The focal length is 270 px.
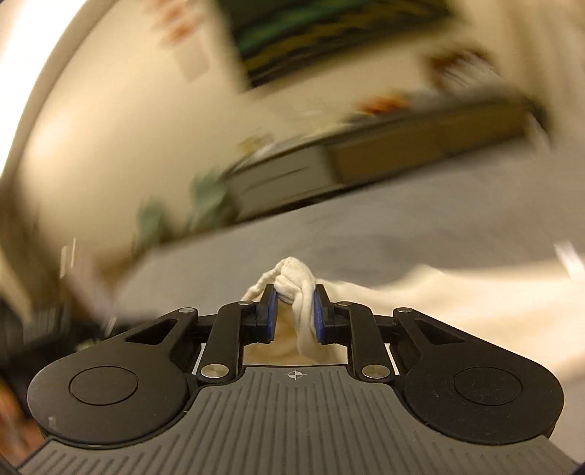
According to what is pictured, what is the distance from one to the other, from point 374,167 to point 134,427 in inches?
55.07

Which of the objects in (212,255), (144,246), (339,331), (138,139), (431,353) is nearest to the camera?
(431,353)

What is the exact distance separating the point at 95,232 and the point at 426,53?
384.3 centimetres

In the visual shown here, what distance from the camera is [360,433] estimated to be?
0.040 meters

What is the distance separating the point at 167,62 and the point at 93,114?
106.6 cm

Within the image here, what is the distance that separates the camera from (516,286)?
6.97 inches

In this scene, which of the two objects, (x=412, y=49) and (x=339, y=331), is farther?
(x=412, y=49)

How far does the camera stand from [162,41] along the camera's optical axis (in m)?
1.475

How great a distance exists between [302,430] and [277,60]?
170.4 cm

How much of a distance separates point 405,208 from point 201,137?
1.839 m

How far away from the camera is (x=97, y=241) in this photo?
9.383ft

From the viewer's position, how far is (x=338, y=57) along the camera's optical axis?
1.359m

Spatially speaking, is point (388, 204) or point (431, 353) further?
point (388, 204)

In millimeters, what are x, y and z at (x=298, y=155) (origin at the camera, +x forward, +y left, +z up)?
(1403, 3, 420)

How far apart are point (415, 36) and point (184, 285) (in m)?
1.690

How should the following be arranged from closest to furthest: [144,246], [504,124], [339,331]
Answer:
[339,331] → [504,124] → [144,246]

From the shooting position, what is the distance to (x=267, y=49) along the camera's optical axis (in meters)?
1.338

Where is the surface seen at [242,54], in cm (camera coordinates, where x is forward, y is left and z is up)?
(137.9, 35.0, 109.8)

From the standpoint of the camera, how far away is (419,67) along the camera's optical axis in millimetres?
1274

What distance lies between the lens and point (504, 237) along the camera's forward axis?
234 millimetres

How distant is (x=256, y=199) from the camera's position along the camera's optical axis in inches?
63.71

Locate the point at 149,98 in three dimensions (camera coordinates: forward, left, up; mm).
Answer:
(1741, 1200, 1088)
